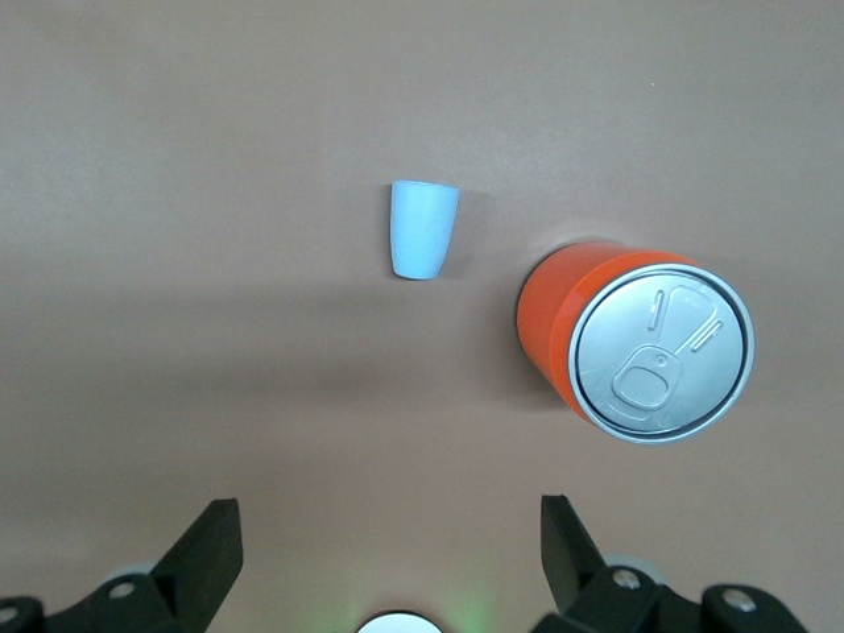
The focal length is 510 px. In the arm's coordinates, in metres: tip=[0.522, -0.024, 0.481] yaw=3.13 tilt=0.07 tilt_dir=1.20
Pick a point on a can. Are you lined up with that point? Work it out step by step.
Can: pixel (633, 343)
Spot straight below the gripper: (422, 296)
Gap right in the picture ≈ 0.189 m
Gap up in the picture ≈ -0.016 m
Picture right, in the arm's axes = (cos(yaw), sin(yaw)) = (cos(3.13), sin(3.13)) = (-1.000, 0.012)
Picture up, in the arm's axes = (-sin(yaw), cos(yaw)) = (-0.012, -1.000)
Move = gap right · picture right + gap up · picture up = 0.189 · (-1.000, 0.012) + (-0.016) · (-0.012, -1.000) = (-0.189, 0.018) m
Goal = tip + move = (0.522, -0.024) + (-0.189, 0.018) = (0.333, -0.006) m
Length of the move = √((-0.189)² + 0.018²) = 0.190 m
Lined up (within 0.02 m)? 0.190 ≥ 0.02, so no
